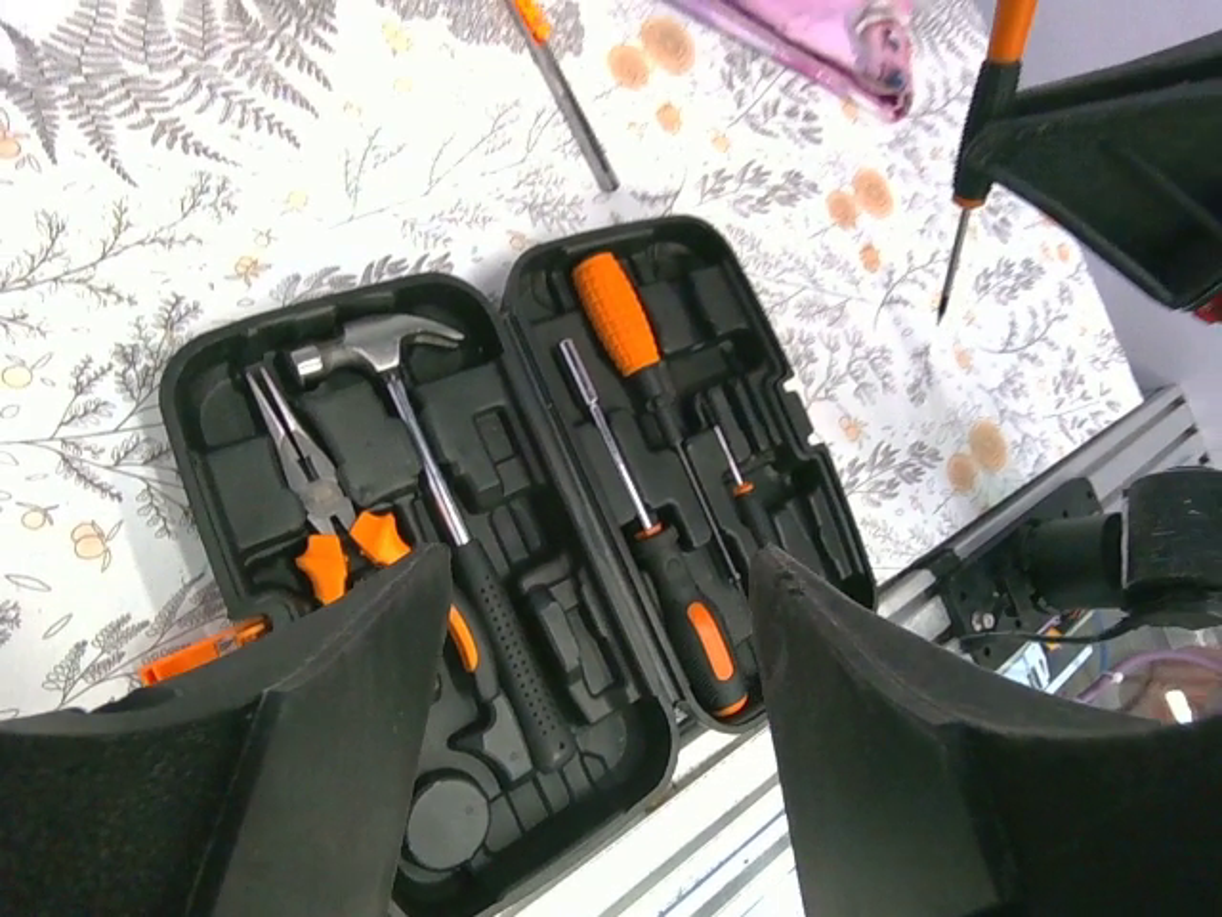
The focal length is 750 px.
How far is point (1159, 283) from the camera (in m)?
0.225
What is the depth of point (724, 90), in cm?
48.4
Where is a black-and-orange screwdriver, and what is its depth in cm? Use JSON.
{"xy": [995, 90], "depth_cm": 21.7}
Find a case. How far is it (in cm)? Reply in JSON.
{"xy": [499, 822], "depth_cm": 31.5}
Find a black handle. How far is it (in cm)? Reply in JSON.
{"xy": [548, 736], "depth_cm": 31.9}
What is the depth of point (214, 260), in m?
0.315
